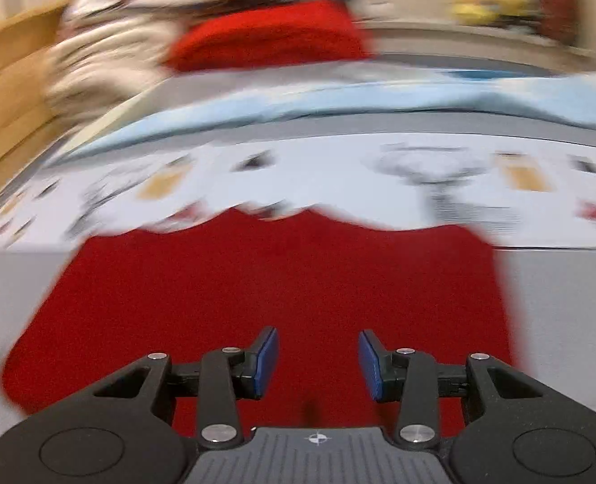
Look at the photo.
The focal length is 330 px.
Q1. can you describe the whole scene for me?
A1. a black gripper with two blue-tipped fingers is facing a piece of red cloth spread on a grey surface. behind it is a white strip printed with deer and other small designs, then a pale blue strip. further back there's a pile of cream fabric and another bright red piece, all a bit blurry.

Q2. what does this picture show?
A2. it shows a two-fingered gripper in front of a red piece of fabric laid out on a grey surface, with more textiles in the background.

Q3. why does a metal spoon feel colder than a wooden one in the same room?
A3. metal conducts heat away from your hand faster than wood does.

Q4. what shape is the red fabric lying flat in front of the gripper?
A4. it's roughly a wide rectangle with uneven, slightly slanted sides.

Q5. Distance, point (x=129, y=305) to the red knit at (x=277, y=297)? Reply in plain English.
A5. They're about 0.183 metres apart.

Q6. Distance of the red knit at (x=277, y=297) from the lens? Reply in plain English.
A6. 0.334 metres, roughly.

